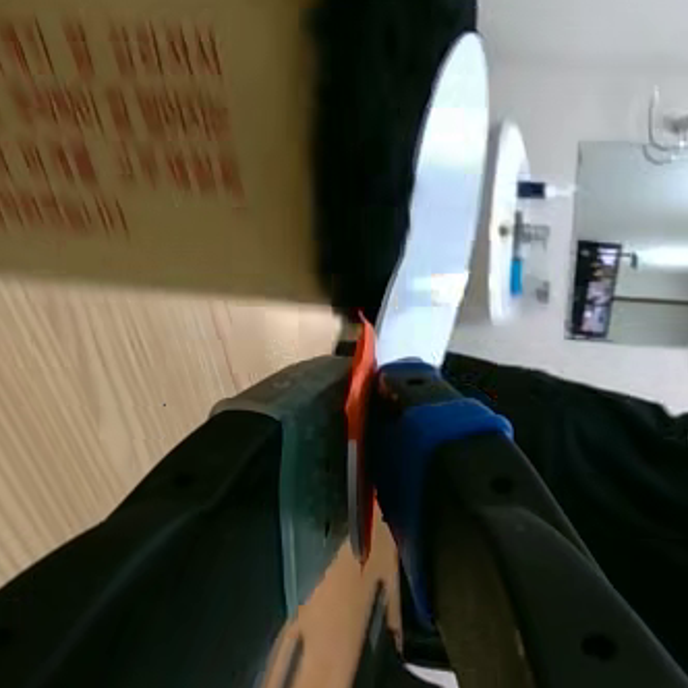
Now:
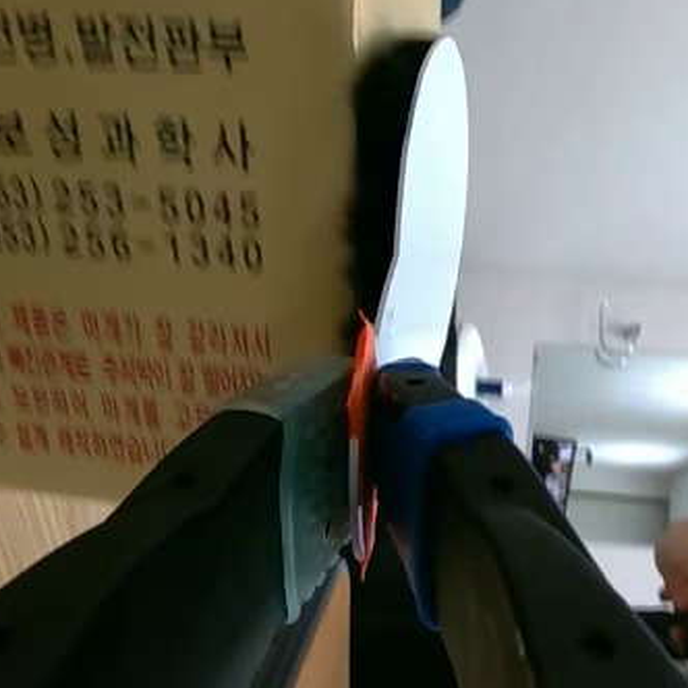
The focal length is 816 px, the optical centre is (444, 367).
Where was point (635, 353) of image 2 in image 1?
[686, 148]
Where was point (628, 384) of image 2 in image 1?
[678, 183]
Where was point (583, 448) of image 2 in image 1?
[628, 253]
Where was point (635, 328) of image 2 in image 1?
[686, 121]
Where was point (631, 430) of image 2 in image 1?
[679, 231]
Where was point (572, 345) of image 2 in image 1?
[619, 142]
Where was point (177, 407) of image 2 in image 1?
[114, 152]
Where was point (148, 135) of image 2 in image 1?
out of view
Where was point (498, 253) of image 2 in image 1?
[539, 43]
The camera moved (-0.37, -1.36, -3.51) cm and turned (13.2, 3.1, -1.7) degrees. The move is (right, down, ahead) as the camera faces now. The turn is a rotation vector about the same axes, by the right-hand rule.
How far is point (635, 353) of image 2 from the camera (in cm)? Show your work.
Same point in image 1: (686, 148)
Lens distortion: small
With the camera's turn undone = (686, 148) rotated by (-13.2, -3.1, 1.7) degrees = (635, 349)
Shift in y = 349 - 353 = -4 px, too small to triangulate
Estimated depth ≈ 261.1 cm
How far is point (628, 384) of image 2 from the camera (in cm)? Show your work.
Same point in image 1: (678, 183)
Lens distortion: small
With the camera's turn undone = (678, 183) rotated by (-13.2, -3.1, 1.7) degrees = (628, 381)
Shift in y = 381 - 384 = -3 px, too small to triangulate
Estimated depth ≈ 267.0 cm
